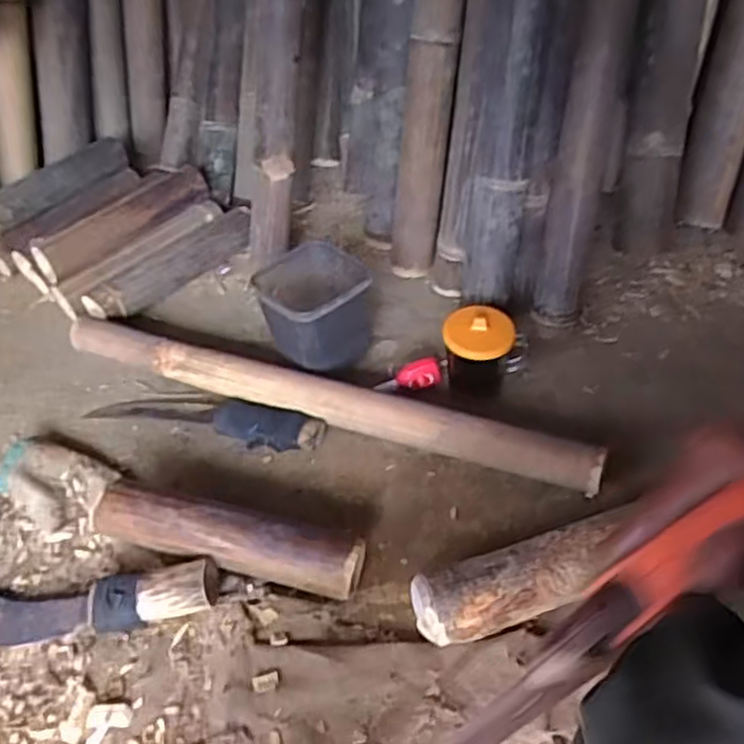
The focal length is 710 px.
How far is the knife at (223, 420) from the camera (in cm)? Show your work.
Opposite edges: (100, 407), (316, 446)
Actual size across the line of sight ≈ 25.4 cm
Size in pixels = √((316 - 100)² + (446 - 407)²) = 219 px
Distance from the camera = focal length · actual size / size in pixels = 710 · 25.4 / 219 = 82.3 cm
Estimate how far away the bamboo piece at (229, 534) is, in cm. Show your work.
Opposite edges: (95, 506), (360, 573)
Actual size across the line of sight ≈ 26.1 cm
Size in pixels = √((360 - 95)² + (573 - 506)²) = 273 px
Distance from the camera = focal length · actual size / size in pixels = 710 · 26.1 / 273 = 67.9 cm
